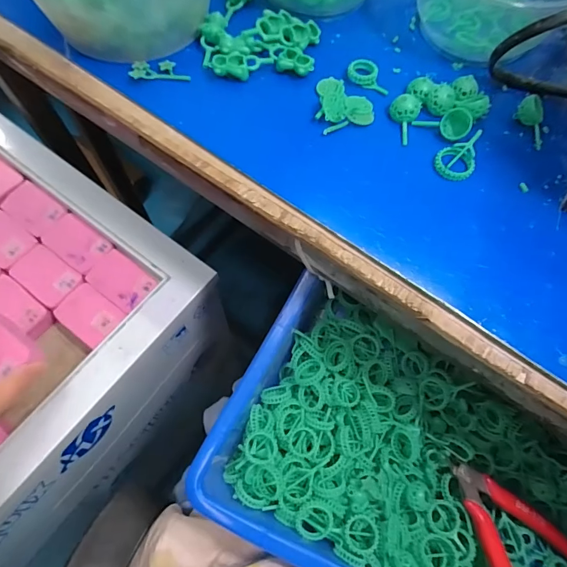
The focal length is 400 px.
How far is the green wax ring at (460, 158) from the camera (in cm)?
26.7
